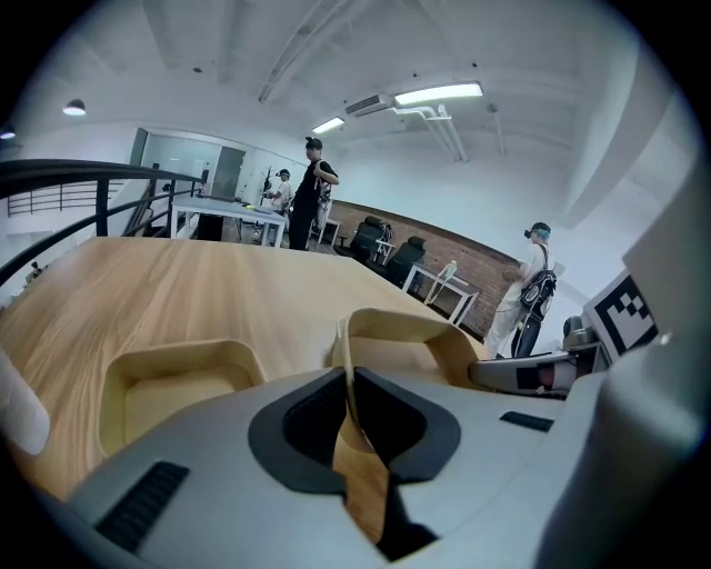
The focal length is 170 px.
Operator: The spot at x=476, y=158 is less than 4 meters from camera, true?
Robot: yes
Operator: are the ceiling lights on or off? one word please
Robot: on
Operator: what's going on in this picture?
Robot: a gripper hovers over a wooden table with two tan trays, while a few people wearing headgear stand around a white room with desks and office chairs.
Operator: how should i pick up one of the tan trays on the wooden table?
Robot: grip it gently by the rim and keep it level as you lift.
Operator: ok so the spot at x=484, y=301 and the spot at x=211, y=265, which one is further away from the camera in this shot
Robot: spot at x=484, y=301
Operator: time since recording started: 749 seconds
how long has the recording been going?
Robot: it's been going for 749 seconds.
